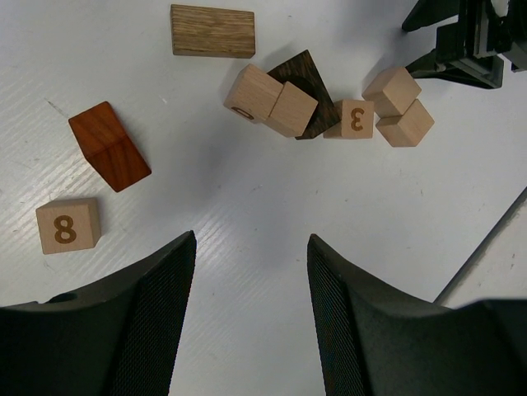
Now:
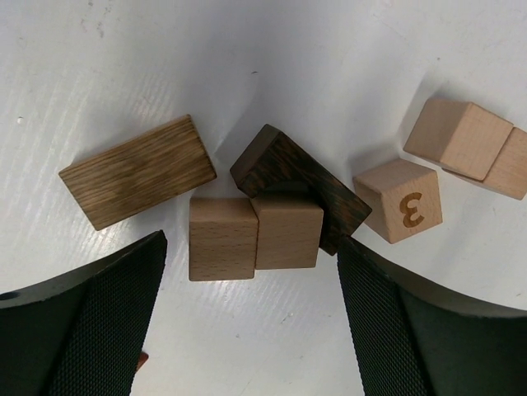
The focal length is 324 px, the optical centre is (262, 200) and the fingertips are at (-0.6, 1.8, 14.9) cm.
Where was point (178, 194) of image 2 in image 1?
[231, 52]
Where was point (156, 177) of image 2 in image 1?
[223, 35]
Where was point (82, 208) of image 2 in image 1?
[174, 31]
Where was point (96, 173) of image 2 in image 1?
[192, 15]
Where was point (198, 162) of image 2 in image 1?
[249, 38]
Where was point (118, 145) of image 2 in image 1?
[210, 8]
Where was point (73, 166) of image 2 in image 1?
[180, 5]
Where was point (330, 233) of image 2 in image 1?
[315, 122]
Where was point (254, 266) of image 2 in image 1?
[271, 112]
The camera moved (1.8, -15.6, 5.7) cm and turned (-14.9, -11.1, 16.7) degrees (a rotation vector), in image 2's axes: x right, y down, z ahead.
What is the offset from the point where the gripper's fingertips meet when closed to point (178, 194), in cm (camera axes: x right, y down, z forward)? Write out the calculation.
Same point in image 1: (231, 52)
Lens distortion: small
Without the rotation = (231, 52) rotated by (14.9, 11.1, -16.7) degrees = (232, -53)
Disparity in y = -53 - 194 = -247 px
Pixels from centre = -53 - 200 = -253 px
Depth = (focal length * move down - pixels from centre * move ahead) / disparity = (324 * (-15.6) - (-253) * 5.7) / (-247) = (-5054.4 - (-1442.1)) / (-247) = -3612.3 / (-247) = 14.6 cm
Right of the camera = (x - centre x) * depth / focal length = (178 - 262) * 14.6 / 324 = -3.8 cm
Down from the camera = (y - centre y) * depth / focal length = (194 - 200) * 14.6 / 324 = -0.3 cm
From the fingertips = (right, down, depth) - fingertips = (-3.8, -0.3, 14.6) - (-0.6, 1.8, 14.9) = (-3.2, -2.1, -0.3) cm
Between the fingers? maybe
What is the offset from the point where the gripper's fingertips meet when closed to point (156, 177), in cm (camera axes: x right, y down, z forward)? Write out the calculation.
Same point in image 1: (223, 35)
Lens distortion: small
Without the rotation = (223, 35) rotated by (14.9, 11.1, -16.7) degrees = (217, -71)
Disparity in y = -71 - 177 = -248 px
Pixels from centre = -71 - 200 = -271 px
Depth = (focal length * move down - pixels from centre * move ahead) / disparity = (324 * (-15.6) - (-271) * 5.7) / (-248) = (-5054.4 - (-1544.7)) / (-248) = -3509.7 / (-248) = 14.2 cm
Right of the camera = (x - centre x) * depth / focal length = (156 - 262) * 14.2 / 324 = -4.6 cm
Down from the camera = (y - centre y) * depth / focal length = (177 - 200) * 14.2 / 324 = -1.0 cm
From the fingertips = (right, down, depth) - fingertips = (-4.6, -1.0, 14.2) - (-0.6, 1.8, 14.9) = (-4.0, -2.8, -0.7) cm
Between the fingers? no
